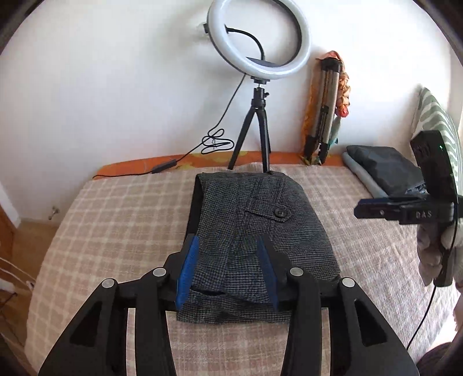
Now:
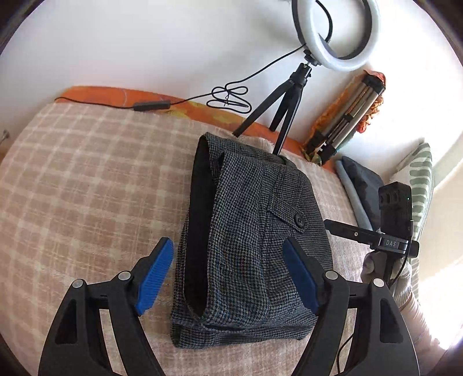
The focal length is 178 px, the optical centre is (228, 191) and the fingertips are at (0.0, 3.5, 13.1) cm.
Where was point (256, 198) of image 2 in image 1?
[234, 203]
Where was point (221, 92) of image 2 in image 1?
[208, 139]
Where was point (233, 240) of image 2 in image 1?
[213, 235]
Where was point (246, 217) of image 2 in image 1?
[225, 218]
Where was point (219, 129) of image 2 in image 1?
[216, 168]
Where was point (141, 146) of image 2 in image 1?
[160, 196]
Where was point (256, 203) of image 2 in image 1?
[233, 207]
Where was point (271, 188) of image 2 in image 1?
[248, 194]
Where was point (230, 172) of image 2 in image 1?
[211, 191]
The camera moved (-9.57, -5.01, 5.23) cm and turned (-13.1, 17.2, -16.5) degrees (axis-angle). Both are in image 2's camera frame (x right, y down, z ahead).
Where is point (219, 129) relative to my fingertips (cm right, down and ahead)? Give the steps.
Match in image 1: (216, 168)
Lens distortion: small
Without the rotation = (216, 168) rotated by (13.1, -17.2, 16.5) degrees = (172, 111)
Disparity in x = 172 - 219 = -47 px
Pixels from centre = 172 - 228 = -56 px
Depth = (focal length * move right - pixels from centre * move ahead) / disparity = (178 * (-9.57) - (-56) * 5.23) / (-47) = (-1703.46 - (-292.88)) / (-47) = -1410.58 / (-47) = 30.0 cm
Right of the camera ≈ -1.6 cm
Down from the camera ≈ -11.1 cm
Offset = (right, down, depth) - fingertips = (-1.6, -11.1, 30.0) - (0.0, 3.5, 13.1) = (-1.6, -14.6, 16.9) cm
Between the fingers? no
